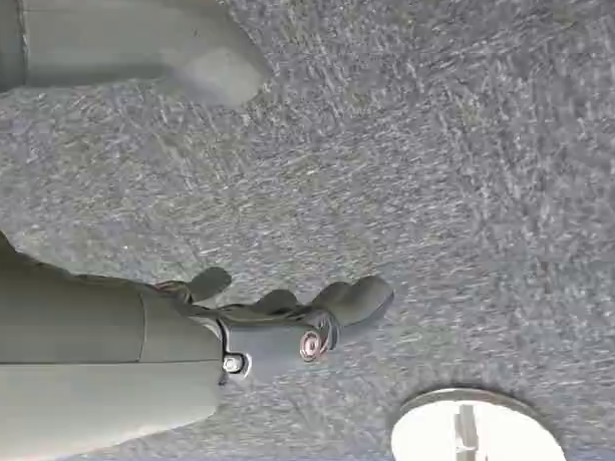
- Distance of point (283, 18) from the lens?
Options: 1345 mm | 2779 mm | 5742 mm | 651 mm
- 651 mm
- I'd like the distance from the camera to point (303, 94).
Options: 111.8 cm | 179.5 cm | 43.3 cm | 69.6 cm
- 69.6 cm
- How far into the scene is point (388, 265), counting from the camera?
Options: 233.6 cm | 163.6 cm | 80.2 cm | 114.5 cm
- 80.2 cm
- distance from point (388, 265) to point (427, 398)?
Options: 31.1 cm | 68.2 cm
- 31.1 cm
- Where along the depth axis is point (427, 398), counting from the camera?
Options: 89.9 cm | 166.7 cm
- 89.9 cm
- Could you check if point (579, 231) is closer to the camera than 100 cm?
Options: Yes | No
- Yes
